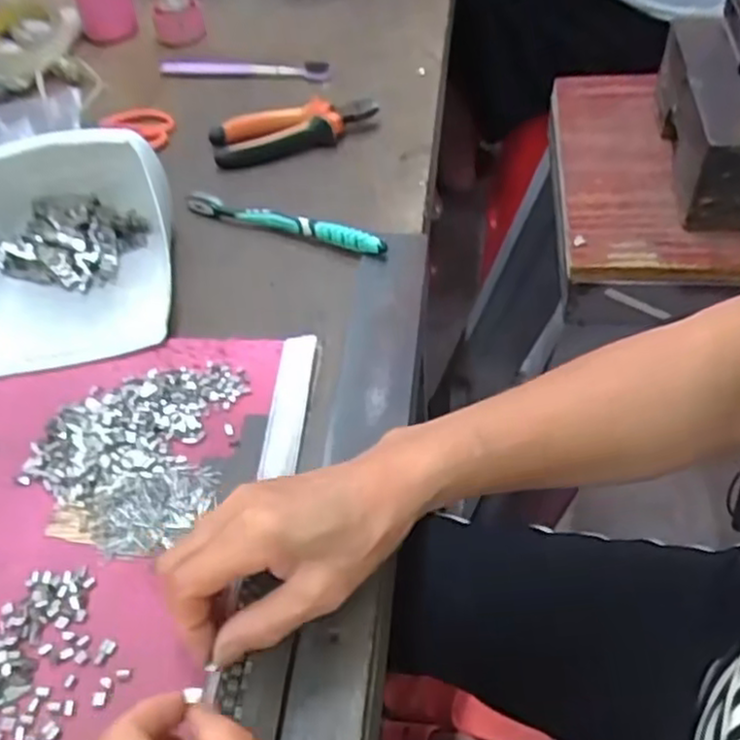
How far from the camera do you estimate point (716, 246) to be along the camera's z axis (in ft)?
1.950

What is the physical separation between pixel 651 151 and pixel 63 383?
546 millimetres

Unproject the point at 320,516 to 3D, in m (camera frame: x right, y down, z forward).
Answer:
(-0.022, 0.065, 0.321)

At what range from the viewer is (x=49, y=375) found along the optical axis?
501 mm

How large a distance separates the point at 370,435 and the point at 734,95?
0.412 metres

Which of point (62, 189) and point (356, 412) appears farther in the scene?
point (62, 189)

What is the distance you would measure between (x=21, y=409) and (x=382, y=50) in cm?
53.1

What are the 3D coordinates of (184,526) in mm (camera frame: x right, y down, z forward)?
(-107, 90, 413)

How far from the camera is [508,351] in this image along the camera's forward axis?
3.685 feet

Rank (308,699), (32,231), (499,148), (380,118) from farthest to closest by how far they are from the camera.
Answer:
(499,148) → (380,118) → (32,231) → (308,699)

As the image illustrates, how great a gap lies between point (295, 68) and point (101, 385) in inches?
17.34

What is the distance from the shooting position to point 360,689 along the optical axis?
35.7 cm

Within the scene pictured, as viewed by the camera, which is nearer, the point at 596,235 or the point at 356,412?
the point at 356,412

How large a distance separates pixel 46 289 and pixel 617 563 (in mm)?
481

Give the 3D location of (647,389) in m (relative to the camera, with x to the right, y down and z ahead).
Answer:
(0.141, 0.010, 0.371)

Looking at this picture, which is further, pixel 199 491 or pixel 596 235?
pixel 596 235

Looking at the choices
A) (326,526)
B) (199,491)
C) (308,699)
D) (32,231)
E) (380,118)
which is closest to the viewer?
(326,526)

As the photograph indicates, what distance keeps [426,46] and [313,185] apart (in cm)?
26.3

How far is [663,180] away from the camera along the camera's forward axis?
2.113 ft

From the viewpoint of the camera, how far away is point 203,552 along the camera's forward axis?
32.0 centimetres

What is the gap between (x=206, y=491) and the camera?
429 millimetres

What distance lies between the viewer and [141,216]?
60.1 cm

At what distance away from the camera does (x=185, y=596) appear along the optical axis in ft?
1.052
